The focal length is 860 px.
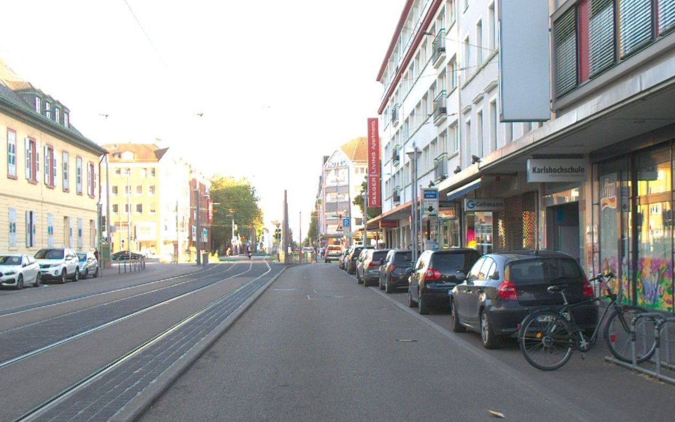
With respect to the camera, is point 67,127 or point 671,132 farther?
point 67,127

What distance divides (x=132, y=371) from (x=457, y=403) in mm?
3992

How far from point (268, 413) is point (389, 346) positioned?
5.87m

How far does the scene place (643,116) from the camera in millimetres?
14326

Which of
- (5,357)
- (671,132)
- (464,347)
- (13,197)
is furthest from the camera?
(13,197)

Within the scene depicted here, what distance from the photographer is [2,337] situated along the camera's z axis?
14.7 metres

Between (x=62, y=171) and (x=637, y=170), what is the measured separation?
4654 cm

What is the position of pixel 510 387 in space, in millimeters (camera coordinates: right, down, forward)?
(1933, 1887, 9572)

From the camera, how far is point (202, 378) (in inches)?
396

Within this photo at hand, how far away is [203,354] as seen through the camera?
39.8 ft

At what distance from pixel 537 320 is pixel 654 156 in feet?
23.4

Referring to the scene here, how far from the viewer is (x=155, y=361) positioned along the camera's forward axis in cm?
1115

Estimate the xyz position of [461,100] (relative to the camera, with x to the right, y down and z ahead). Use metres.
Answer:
(5.38, -4.58, 37.39)

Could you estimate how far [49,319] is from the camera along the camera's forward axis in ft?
61.2

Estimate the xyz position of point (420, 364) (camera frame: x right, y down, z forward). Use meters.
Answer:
(1.12, 1.98, 11.52)

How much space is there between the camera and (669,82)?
1189cm

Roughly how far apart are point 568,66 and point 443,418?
51.0 ft

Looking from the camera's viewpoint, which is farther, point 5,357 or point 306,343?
point 306,343

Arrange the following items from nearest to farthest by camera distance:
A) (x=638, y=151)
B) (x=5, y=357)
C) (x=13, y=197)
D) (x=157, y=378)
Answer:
(x=157, y=378), (x=5, y=357), (x=638, y=151), (x=13, y=197)

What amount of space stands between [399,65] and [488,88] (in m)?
31.1

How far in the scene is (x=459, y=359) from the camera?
477 inches

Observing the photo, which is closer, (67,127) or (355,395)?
(355,395)

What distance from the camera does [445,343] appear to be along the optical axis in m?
14.1
